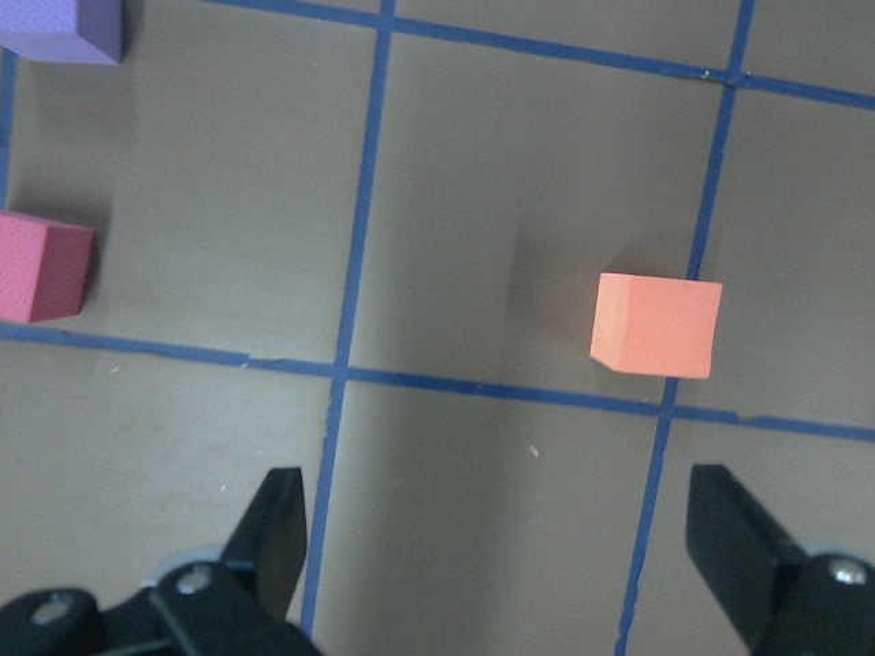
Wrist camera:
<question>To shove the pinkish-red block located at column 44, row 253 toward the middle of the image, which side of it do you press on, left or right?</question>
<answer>Left.</answer>
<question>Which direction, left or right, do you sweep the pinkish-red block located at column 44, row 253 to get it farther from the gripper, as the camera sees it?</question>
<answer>Left.</answer>
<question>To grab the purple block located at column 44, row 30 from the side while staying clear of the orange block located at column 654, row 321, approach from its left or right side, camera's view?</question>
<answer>Left.</answer>
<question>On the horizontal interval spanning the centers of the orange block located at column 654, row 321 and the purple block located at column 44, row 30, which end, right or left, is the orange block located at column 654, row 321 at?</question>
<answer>Right.</answer>
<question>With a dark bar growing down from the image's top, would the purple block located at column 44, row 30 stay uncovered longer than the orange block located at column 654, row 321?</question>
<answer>No.</answer>
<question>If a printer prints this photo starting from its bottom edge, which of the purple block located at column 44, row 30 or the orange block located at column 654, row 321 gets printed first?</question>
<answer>The orange block.</answer>
